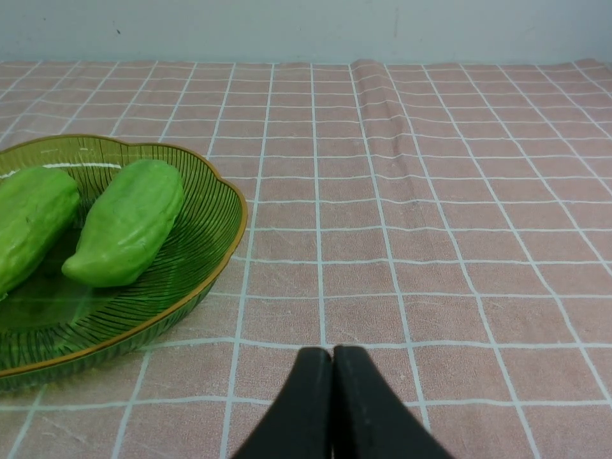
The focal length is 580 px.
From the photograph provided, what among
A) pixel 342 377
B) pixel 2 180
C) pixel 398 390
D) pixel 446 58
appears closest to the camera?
pixel 342 377

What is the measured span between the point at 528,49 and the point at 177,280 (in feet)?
1.784

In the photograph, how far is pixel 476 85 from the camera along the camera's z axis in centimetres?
65.2

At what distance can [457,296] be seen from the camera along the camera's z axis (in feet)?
1.150

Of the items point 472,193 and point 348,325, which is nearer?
point 348,325

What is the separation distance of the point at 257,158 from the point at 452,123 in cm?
20.1

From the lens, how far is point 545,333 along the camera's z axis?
32.5 centimetres

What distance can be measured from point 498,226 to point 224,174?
0.217m

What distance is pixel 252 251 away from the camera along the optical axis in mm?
384

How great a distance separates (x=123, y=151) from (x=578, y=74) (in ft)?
1.748

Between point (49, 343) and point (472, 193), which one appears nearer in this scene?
point (49, 343)

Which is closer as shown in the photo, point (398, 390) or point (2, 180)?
point (398, 390)

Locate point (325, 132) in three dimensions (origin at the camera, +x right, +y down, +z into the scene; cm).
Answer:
(1.8, -9.0, 54.2)

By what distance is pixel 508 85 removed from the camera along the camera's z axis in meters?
0.649

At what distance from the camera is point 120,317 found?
0.329 m

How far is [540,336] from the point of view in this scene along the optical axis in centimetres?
32.3

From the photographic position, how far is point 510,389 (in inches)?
11.47

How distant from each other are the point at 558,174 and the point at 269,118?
0.268 m

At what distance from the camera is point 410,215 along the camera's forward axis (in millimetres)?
425

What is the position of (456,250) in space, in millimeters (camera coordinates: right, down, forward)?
(101, 14, 389)

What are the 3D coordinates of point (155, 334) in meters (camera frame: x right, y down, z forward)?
(-0.076, 0.053, 0.293)

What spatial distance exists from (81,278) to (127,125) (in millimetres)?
268

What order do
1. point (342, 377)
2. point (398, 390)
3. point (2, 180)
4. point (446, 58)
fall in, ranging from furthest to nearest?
1. point (446, 58)
2. point (2, 180)
3. point (398, 390)
4. point (342, 377)
